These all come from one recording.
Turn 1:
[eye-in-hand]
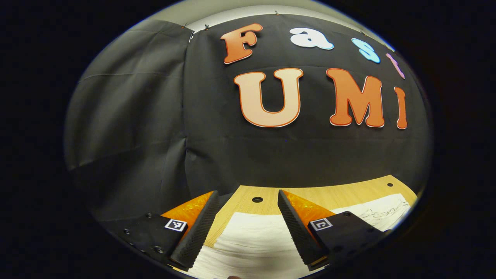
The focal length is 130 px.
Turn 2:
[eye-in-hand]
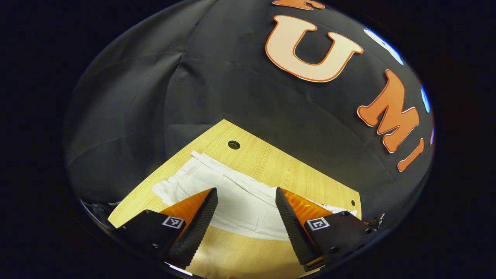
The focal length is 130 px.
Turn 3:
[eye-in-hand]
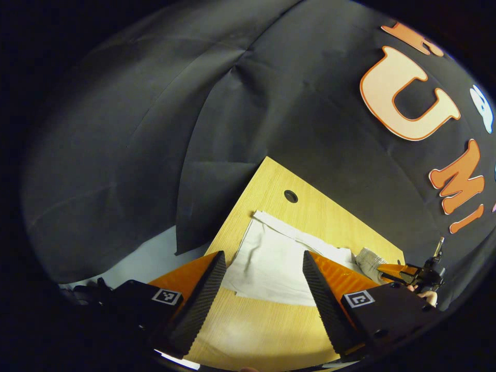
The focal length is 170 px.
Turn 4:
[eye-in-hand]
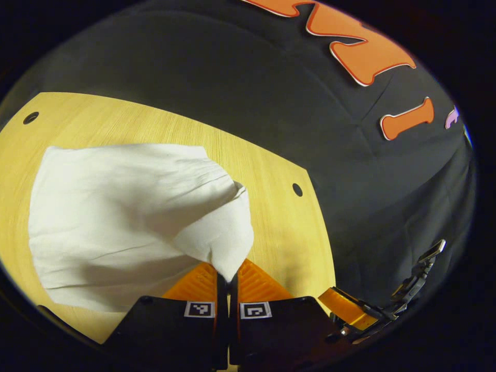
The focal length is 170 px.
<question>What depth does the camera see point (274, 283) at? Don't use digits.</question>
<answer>nine centimetres</answer>
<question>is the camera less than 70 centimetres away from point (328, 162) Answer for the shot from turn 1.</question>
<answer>yes</answer>
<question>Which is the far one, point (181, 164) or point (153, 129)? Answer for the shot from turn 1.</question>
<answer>point (181, 164)</answer>
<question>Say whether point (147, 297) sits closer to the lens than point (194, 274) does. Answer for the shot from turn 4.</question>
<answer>yes</answer>
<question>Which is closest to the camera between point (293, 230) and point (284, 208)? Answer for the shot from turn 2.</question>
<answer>point (293, 230)</answer>
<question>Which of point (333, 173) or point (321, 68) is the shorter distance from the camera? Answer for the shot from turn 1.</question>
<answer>point (321, 68)</answer>
